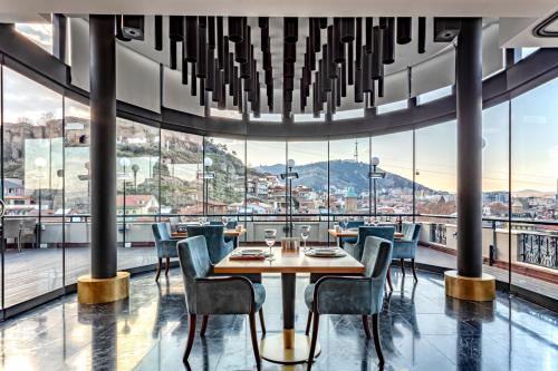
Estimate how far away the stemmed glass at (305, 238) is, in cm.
384.9
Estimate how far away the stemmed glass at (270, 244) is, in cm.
352.1
